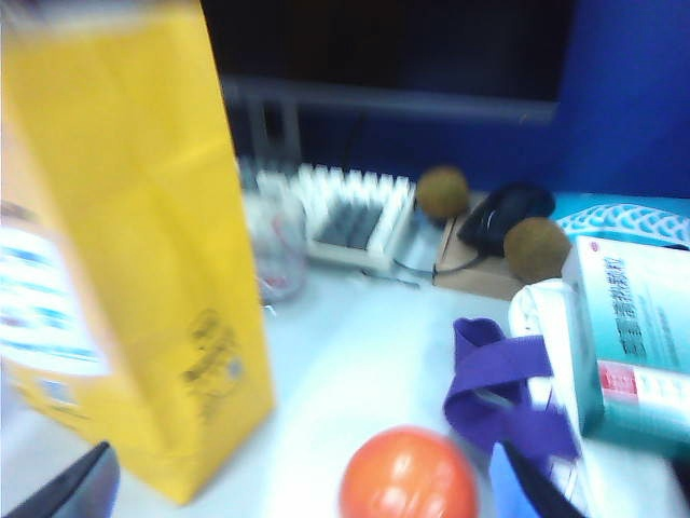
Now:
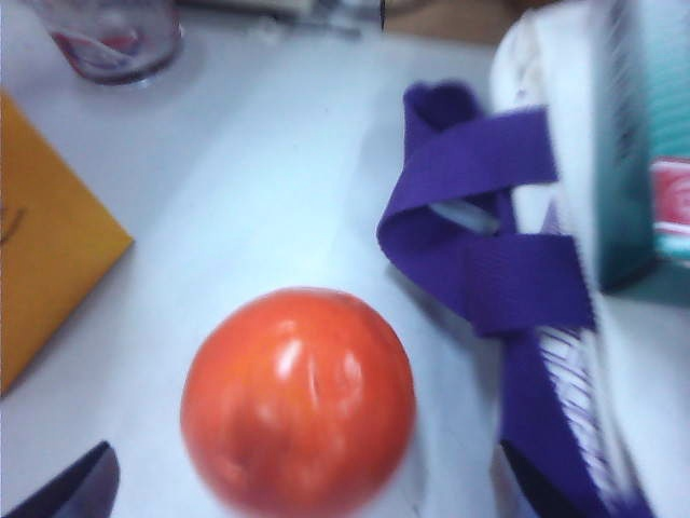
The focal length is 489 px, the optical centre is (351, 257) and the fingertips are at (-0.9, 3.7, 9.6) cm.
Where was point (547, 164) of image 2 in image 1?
[546, 367]
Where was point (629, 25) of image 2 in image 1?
[581, 295]
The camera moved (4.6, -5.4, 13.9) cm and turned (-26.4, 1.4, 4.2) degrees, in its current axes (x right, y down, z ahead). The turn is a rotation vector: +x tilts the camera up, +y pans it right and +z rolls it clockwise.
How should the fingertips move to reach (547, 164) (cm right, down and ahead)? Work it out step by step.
Same point in image 1: (546, 367)
Lens distortion: small
Corrected for the turn = (546, 367) rotated by (26.4, -1.4, -4.2) degrees = (533, 123)
Parallax in y = 123 - 164 = -41 px
Pixels from centre = 123 - 257 = -134 px
Depth = (focal length * move down - pixels from centre * move ahead) / parallax = (489 * (-5.4) - (-134) * 13.9) / (-41) = (-2640.6 - (-1862.6)) / (-41) = -778 / (-41) = 19.0 cm
Right of the camera = (x - centre x) * depth / focal length = (547 - 351) * 19.0 / 489 = 7.6 cm
Down from the camera = (y - centre y) * depth / focal length = (164 - 257) * 19.0 / 489 = -3.6 cm
From the fingertips = (right, down, depth) - fingertips = (7.6, -3.6, 19.0) - (-0.9, 3.7, 9.6) = (8.5, -7.3, 9.4) cm
Between the fingers? no
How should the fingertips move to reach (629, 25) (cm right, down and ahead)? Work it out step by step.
Same point in image 1: (581, 295)
Lens distortion: small
Corrected for the turn = (581, 295) rotated by (26.4, -1.4, -4.2) degrees = (578, 42)
Parallax in x = 578 - 629 = -51 px
Pixels from centre = 578 - 351 = 227 px
Depth = (focal length * move right - pixels from centre * move ahead) / parallax = (489 * 4.6 - 227 * 13.9) / (-51) = (2249.4 - 3155.3) / (-51) = -905.9 / (-51) = 17.8 cm
Right of the camera = (x - centre x) * depth / focal length = (629 - 351) * 17.8 / 489 = 10.1 cm
Down from the camera = (y - centre y) * depth / focal length = (25 - 257) * 17.8 / 489 = -8.4 cm
From the fingertips = (right, down, depth) - fingertips = (10.1, -8.4, 17.8) - (-0.9, 3.7, 9.6) = (11.0, -12.1, 8.2) cm
Between the fingers? no
